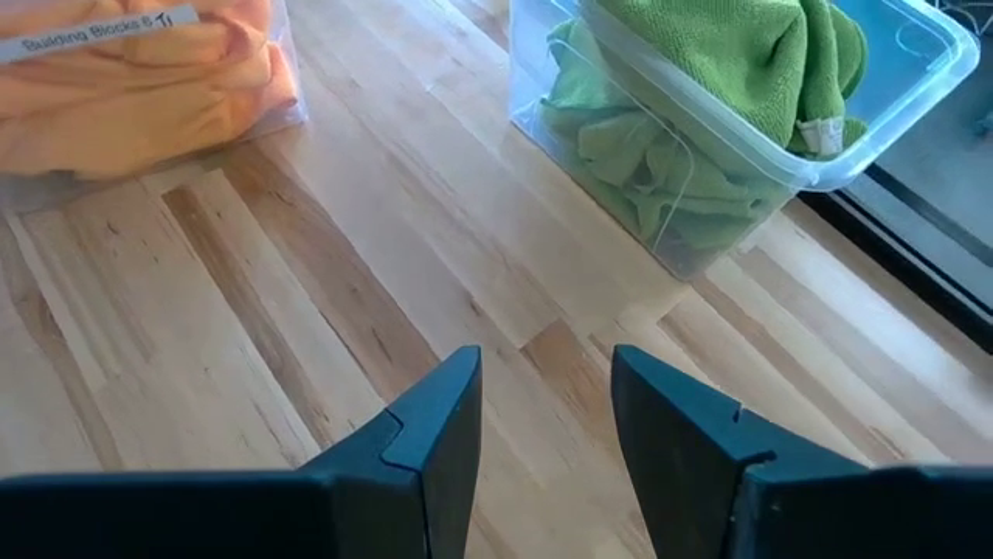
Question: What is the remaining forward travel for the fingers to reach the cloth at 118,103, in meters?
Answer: 0.248 m forward.

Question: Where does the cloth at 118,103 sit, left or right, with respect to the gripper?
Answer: The answer is left.

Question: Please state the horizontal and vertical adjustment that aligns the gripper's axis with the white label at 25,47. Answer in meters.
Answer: Shift 0.265 m left and 0.078 m up.

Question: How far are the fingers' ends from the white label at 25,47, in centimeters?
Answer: 33.8 cm in a straight line.

